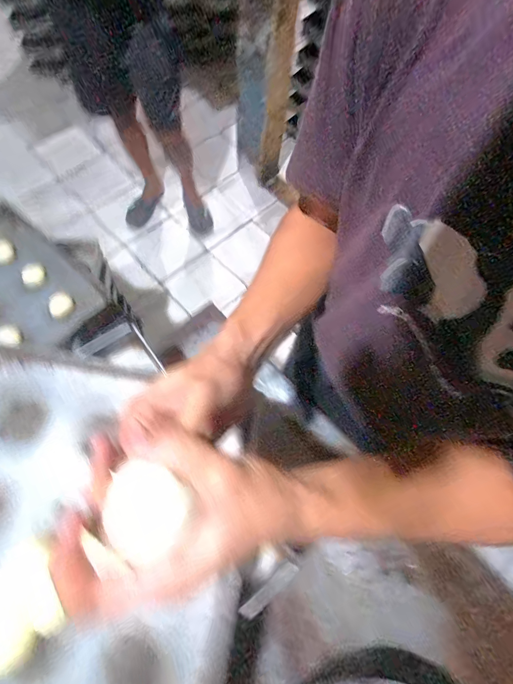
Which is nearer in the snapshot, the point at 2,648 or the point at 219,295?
the point at 2,648

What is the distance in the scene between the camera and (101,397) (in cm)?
54.0

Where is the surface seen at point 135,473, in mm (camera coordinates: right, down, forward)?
(-66, 72, 189)

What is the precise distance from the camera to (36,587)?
1.433 feet

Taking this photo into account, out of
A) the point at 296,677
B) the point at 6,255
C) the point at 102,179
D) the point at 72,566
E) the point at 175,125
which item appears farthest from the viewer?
the point at 102,179

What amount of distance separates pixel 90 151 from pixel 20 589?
1.817m

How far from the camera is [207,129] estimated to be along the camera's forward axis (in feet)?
5.760

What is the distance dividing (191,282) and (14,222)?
0.813 m

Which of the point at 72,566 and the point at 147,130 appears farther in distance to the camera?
the point at 147,130

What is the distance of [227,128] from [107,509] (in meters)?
2.041

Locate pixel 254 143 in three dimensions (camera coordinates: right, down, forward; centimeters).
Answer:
(-1.0, -94.7, 165.1)

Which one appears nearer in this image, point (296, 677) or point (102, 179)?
point (296, 677)

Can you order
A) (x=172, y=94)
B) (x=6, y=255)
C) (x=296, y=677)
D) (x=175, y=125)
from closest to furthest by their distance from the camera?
(x=296, y=677) → (x=6, y=255) → (x=172, y=94) → (x=175, y=125)

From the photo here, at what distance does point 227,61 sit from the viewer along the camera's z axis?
4.217 ft

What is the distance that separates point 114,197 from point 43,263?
37.26 inches

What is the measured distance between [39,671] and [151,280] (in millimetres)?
1375

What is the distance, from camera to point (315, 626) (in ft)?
2.072

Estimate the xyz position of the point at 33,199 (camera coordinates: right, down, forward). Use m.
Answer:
(-1.022, -0.651, 1.563)

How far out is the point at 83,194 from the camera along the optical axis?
65.27 inches

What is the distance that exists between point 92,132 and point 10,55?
811 mm

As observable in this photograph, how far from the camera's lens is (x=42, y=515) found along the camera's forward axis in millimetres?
480

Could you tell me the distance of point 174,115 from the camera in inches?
54.48

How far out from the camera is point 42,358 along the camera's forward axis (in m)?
0.524
